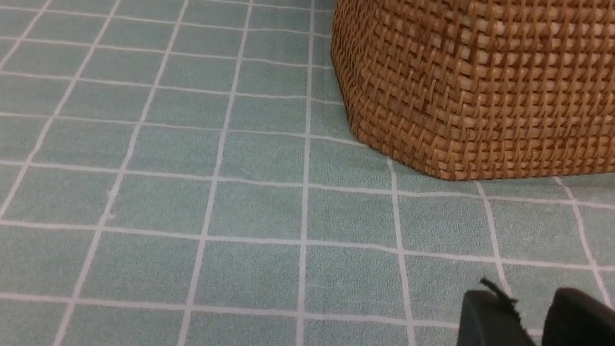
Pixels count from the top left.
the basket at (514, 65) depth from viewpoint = 27 centimeters
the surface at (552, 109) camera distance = 29 centimeters
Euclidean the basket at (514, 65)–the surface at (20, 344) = 25 centimeters
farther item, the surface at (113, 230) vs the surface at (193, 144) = the surface at (193, 144)
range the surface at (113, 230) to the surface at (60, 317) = 5 centimeters
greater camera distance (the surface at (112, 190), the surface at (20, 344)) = the surface at (112, 190)
